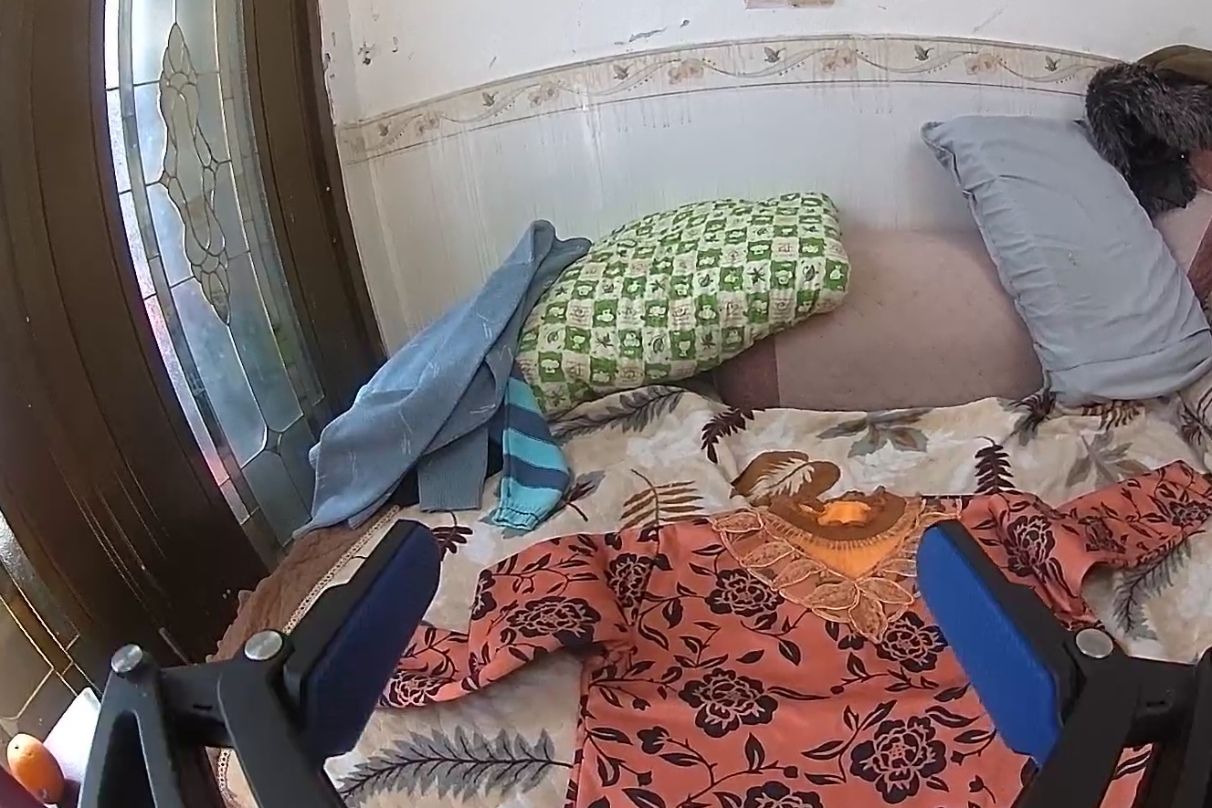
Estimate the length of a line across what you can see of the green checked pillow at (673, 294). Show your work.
Actual span ≈ 49.9 cm
Endpoints: (521, 339), (842, 245)
Apparent span = √((842 - 521)² + (339 - 245)²) = 334 px
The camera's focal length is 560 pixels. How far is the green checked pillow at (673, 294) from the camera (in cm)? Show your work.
Distance from the camera = focal length × actual span / apparent span = 560 × 49.9 / 334 = 83.7 cm
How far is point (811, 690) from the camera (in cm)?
38.5
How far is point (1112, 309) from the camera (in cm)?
62.9
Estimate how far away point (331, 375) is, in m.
1.12
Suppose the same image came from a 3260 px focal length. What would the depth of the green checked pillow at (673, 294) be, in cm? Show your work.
Distance from the camera = focal length × actual span / apparent span = 3260 × 49.9 / 334 = 487.0 cm
